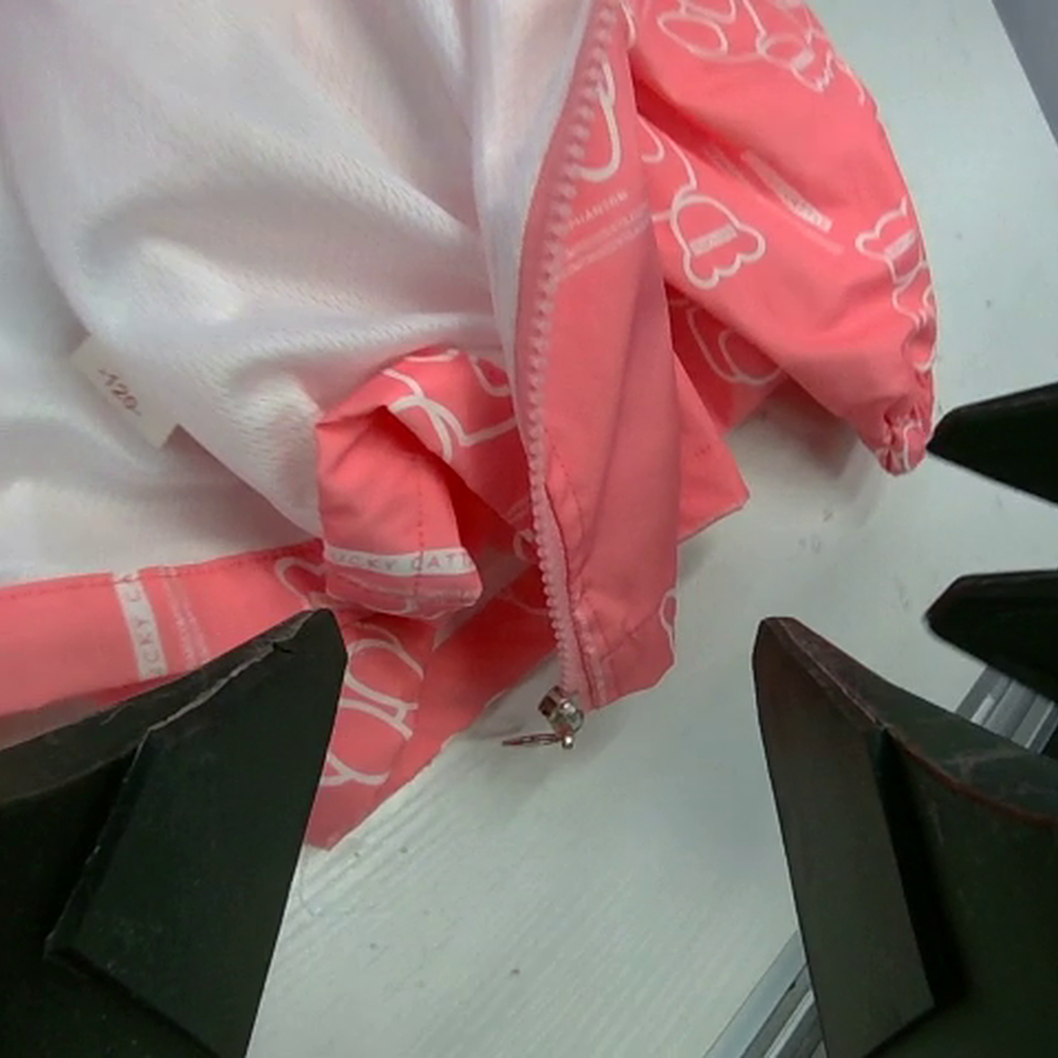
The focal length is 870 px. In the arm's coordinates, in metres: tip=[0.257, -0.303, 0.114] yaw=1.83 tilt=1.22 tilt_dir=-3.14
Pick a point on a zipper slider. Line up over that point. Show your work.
Zipper slider: at (563, 726)
Going straight down, the gripper lands at: (386, 669)
Gap right in the picture ≈ 0.068 m
Gap up in the picture ≈ -0.011 m
Picture right, in the arm's axes = (cos(yaw), sin(yaw)) = (cos(1.83), sin(1.83)) = (-0.256, 0.967)
Picture up, in the arm's axes = (-sin(yaw), cos(yaw)) = (-0.967, -0.256)
Move = gap right * picture right + gap up * picture up = 0.068 * (-0.256, 0.967) + (-0.011) * (-0.967, -0.256) = (-0.007, 0.069) m
Goal = tip + move = (0.257, -0.303) + (-0.007, 0.069) = (0.250, -0.234) m
Distance to move = sqrt((-0.007)^2 + 0.069^2) = 0.069 m
Lined up already (within 0.02 m)? 0.069 >= 0.02, so no
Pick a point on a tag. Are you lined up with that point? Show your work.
Tag: at (93, 358)
Going straight down, the gripper lands at: (386, 669)
Gap right in the picture ≈ -0.070 m
Gap up in the picture ≈ 0.056 m
Picture right, in the arm's axes = (cos(yaw), sin(yaw)) = (cos(1.83), sin(1.83)) = (-0.256, 0.967)
Picture up, in the arm's axes = (-sin(yaw), cos(yaw)) = (-0.967, -0.256)
Move = gap right * picture right + gap up * picture up = -0.070 * (-0.256, 0.967) + 0.056 * (-0.967, -0.256) = (-0.036, -0.082) m
Goal = tip + move = (0.257, -0.303) + (-0.036, -0.082) = (0.221, -0.385) m
Distance to move = sqrt((-0.036)^2 + (-0.082)^2) = 0.090 m
Lined up (within 0.02 m)? 0.090 >= 0.02, so no
